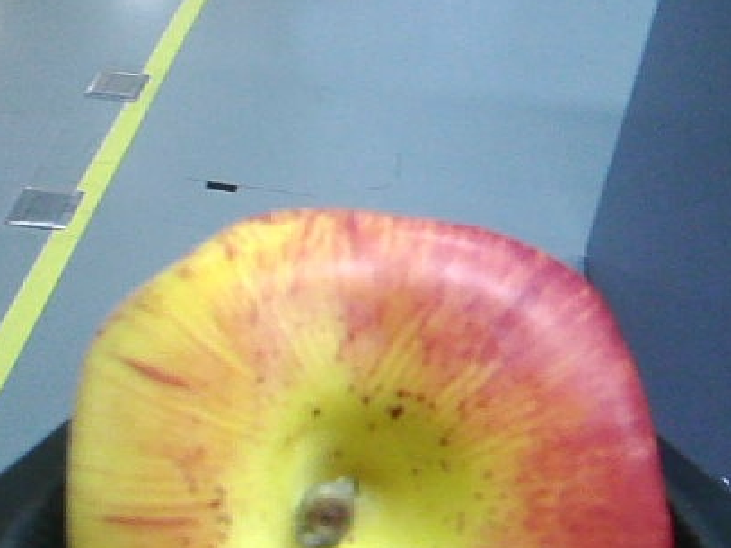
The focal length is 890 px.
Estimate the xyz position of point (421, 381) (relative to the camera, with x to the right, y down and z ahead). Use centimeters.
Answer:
(0.6, 1.1, 9.3)

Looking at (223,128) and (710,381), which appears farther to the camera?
(223,128)

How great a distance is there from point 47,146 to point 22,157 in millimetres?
59

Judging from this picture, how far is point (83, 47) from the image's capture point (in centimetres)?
216.7

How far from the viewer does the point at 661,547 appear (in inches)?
3.51

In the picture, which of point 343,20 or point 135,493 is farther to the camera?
point 343,20

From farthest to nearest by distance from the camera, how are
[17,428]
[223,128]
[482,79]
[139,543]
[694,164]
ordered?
[482,79], [223,128], [17,428], [694,164], [139,543]

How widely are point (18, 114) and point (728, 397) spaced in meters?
1.617

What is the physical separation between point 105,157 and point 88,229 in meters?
0.232

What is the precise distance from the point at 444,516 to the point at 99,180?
5.921 ft

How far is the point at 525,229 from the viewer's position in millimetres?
1742

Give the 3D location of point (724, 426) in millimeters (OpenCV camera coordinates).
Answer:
(367, 156, 917)

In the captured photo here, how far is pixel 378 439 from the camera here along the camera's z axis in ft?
0.310

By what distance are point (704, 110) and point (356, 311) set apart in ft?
3.474

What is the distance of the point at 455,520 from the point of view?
0.302ft

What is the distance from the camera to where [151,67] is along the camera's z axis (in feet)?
6.947

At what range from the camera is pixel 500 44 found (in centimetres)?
225.1

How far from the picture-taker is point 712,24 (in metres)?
1.054

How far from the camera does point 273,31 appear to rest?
2.262 metres

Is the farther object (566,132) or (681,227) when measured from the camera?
(566,132)

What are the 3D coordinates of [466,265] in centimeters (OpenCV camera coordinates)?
(1.1, -0.1, 9.5)

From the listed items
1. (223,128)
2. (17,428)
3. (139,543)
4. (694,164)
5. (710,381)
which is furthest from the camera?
(223,128)

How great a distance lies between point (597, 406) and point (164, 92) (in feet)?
6.727
